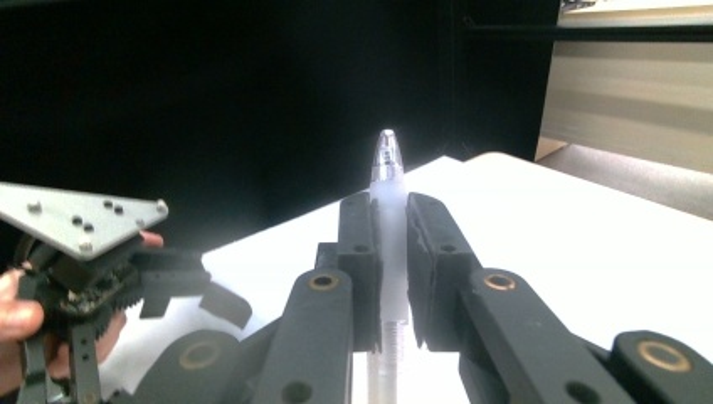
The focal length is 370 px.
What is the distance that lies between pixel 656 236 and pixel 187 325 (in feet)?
1.558

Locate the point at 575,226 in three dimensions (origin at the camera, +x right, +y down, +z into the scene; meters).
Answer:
(0.227, 0.026, 0.375)

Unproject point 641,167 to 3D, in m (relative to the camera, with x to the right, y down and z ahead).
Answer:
(1.094, -0.130, 1.389)

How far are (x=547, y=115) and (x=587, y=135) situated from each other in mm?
190

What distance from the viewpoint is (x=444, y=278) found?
76 millimetres

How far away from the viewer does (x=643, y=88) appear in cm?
124.8

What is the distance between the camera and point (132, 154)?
64.7cm

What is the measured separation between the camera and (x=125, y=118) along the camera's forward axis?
2.061ft

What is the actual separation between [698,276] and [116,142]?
2.580ft

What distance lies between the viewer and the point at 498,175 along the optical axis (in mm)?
488

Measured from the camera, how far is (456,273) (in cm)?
7.6

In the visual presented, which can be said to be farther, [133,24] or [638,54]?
[638,54]

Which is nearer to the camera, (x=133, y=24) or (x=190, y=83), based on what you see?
(x=133, y=24)

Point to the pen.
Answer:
(387, 209)

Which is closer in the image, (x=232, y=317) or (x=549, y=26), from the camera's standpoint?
(x=232, y=317)

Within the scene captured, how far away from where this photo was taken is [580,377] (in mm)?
47

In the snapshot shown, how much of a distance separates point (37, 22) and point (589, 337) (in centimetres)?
77.8

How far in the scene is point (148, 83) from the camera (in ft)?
2.082
